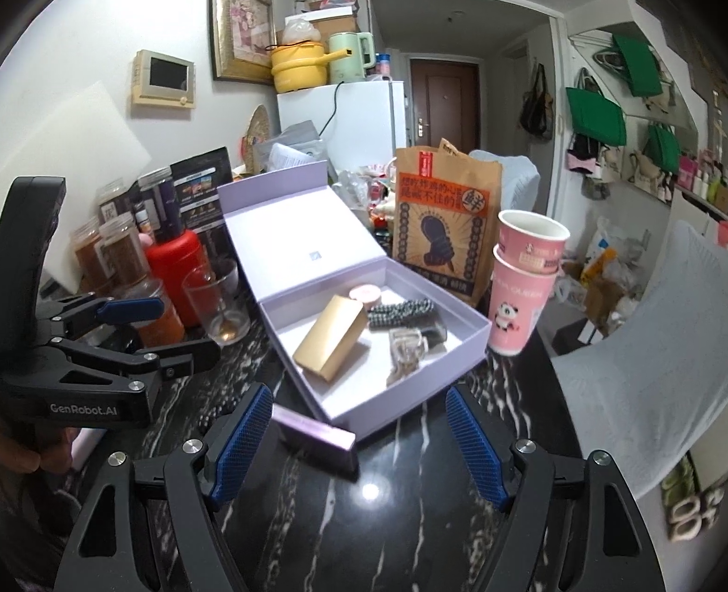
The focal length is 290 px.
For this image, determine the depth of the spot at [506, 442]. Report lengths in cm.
7.5 cm
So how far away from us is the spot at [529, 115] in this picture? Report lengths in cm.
160.9 cm
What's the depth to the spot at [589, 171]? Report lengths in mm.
1328 mm
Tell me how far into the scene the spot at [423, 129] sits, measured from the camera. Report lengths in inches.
133.2 in
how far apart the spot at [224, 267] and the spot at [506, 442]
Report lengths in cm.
43.8 cm
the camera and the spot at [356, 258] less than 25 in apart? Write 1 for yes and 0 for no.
1
